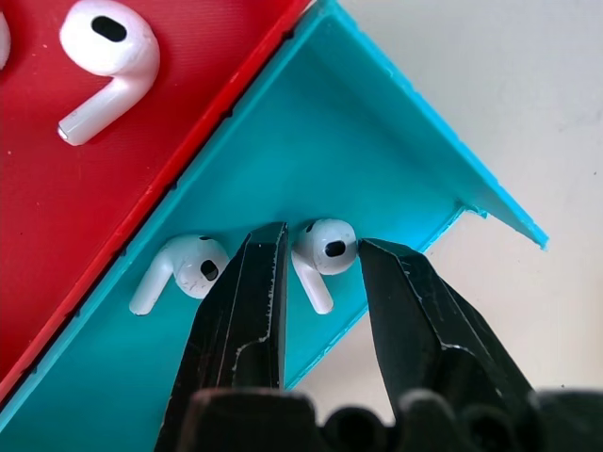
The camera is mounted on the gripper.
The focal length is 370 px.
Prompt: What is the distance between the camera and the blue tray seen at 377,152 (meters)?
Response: About 0.101 m.

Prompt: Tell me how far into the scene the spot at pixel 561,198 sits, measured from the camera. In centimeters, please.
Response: About 11.9 cm.

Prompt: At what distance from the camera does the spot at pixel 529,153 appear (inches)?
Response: About 4.4 in.

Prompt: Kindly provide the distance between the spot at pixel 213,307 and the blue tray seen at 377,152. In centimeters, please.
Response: About 6.1 cm.

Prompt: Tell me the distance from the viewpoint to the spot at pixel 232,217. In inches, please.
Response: About 4.0 in.

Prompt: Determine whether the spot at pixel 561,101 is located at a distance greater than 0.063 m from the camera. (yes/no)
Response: Yes.

